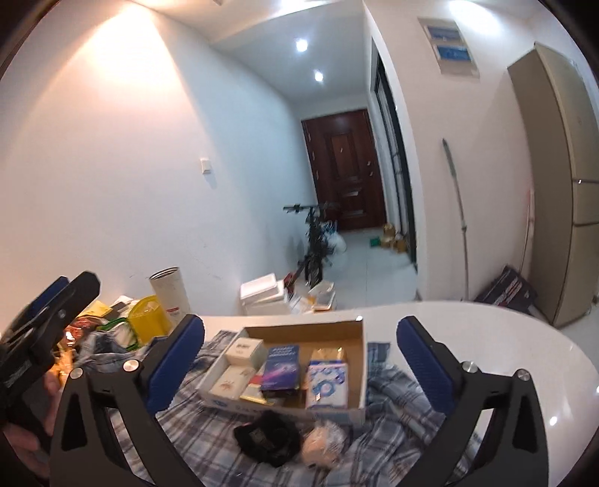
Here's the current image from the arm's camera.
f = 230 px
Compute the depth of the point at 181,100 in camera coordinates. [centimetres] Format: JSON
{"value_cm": 103.9}
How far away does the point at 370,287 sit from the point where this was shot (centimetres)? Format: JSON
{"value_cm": 212.0}
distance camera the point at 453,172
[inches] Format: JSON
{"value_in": 42.8}
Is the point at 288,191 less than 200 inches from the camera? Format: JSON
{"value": true}
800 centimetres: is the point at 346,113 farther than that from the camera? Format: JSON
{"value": false}
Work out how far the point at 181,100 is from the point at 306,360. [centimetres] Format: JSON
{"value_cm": 147.9}
